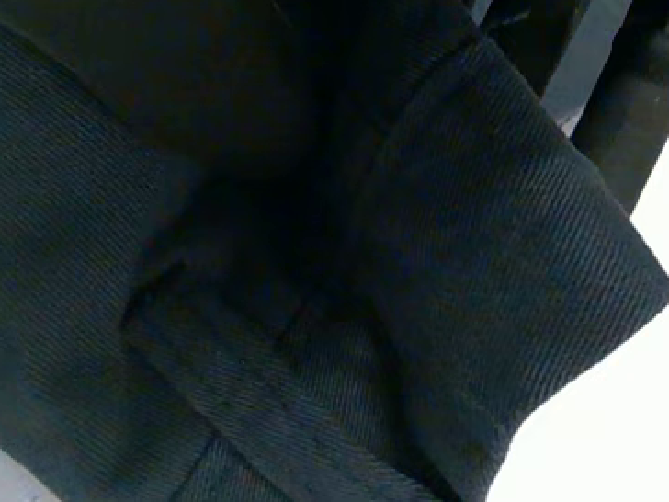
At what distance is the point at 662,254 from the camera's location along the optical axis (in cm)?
28.5

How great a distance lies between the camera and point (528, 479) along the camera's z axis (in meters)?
0.18

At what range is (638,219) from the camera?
288mm

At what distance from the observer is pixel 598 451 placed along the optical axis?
20.2 centimetres

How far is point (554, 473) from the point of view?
0.616 ft

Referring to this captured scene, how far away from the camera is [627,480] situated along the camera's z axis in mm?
202
